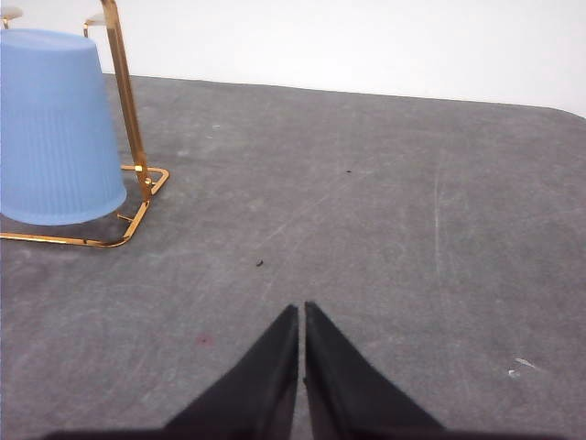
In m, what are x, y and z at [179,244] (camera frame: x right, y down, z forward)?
(-0.096, 0.020, 0.327)

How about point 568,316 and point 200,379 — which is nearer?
point 200,379

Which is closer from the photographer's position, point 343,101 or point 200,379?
point 200,379

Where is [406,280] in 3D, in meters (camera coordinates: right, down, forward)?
(0.079, 0.045, 0.307)

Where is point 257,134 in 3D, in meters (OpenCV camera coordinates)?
(-0.054, -0.106, 0.520)

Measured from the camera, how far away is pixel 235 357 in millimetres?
242

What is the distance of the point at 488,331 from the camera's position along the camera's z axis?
0.27m

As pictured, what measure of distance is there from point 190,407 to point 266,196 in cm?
32.8

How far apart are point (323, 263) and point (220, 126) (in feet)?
0.95

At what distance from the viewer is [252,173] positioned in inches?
17.01

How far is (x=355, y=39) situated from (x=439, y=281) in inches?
18.21

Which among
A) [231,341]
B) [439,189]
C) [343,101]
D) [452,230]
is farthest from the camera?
[343,101]

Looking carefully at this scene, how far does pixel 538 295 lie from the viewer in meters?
0.30

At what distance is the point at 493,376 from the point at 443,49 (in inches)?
21.21

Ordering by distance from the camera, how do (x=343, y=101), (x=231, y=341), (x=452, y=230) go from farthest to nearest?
(x=343, y=101) > (x=452, y=230) > (x=231, y=341)

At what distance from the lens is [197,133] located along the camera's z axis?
0.51 meters

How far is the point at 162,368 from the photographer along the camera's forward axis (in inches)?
9.17

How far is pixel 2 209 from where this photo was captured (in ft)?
0.89

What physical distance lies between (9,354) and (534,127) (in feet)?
2.12

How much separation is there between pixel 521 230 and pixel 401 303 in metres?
0.16

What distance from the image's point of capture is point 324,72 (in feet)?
2.20

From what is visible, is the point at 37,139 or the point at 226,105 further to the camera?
the point at 226,105

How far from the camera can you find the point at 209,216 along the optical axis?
36.2 cm
